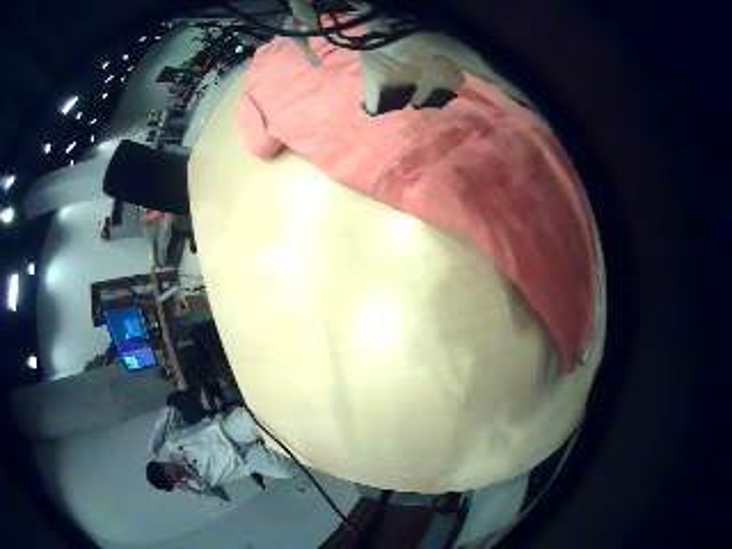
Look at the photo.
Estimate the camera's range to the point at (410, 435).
Maybe 0.104 meters.
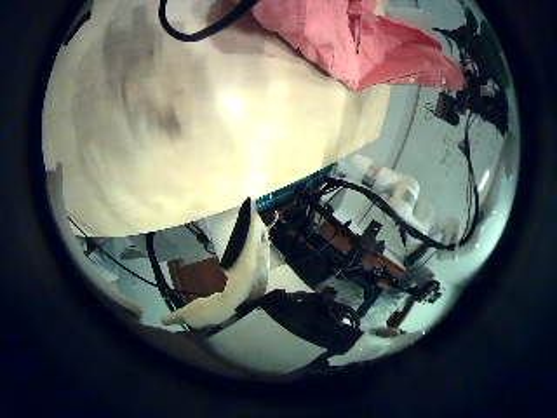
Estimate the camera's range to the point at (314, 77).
Maybe 0.203 meters.
